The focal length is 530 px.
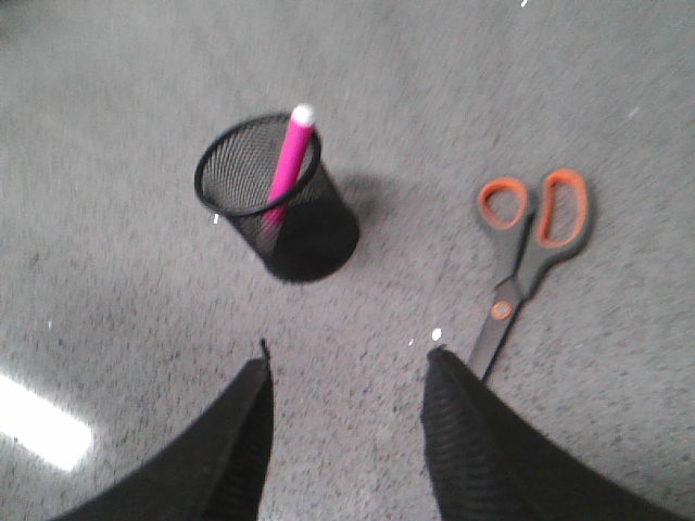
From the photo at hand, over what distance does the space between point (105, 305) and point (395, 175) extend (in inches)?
10.41

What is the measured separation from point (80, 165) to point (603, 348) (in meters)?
0.529

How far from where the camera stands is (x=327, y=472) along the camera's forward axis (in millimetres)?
318

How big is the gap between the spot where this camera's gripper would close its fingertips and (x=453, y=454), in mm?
31

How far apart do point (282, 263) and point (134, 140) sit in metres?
0.286

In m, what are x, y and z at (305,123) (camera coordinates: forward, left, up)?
(0.339, 0.029, 0.080)

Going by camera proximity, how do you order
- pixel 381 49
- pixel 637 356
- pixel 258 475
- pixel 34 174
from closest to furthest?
pixel 258 475 → pixel 637 356 → pixel 381 49 → pixel 34 174

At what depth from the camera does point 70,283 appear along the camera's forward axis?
0.476 m

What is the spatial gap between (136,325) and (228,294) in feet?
0.264

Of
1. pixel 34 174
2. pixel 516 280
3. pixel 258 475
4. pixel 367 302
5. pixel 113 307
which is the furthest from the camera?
pixel 34 174

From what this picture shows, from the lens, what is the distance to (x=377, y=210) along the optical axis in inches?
16.47

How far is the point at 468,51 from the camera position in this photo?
0.491 metres

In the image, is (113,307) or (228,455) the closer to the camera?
(228,455)

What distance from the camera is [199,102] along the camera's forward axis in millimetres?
572

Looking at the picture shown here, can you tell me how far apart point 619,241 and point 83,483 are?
39.0 cm

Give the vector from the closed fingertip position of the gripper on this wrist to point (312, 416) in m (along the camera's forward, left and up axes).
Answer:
(0.222, 0.026, -0.075)

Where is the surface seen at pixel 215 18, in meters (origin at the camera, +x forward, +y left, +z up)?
(0.667, 0.169, 0.287)

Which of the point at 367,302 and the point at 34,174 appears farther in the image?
the point at 34,174

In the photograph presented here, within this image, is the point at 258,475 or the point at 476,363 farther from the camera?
the point at 476,363

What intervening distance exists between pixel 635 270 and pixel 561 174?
8.3 centimetres

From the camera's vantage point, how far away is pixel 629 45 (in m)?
0.436

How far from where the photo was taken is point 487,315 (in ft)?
1.125

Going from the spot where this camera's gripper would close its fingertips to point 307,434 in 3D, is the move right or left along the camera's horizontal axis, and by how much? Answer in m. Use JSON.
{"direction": "left", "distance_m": 0.028}

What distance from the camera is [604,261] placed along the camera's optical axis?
0.340 meters

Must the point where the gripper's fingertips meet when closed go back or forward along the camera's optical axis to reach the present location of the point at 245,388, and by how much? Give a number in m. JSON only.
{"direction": "back", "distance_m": 0.020}

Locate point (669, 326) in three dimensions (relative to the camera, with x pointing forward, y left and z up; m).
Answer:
(0.306, -0.181, -0.044)

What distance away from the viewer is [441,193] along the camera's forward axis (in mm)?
408
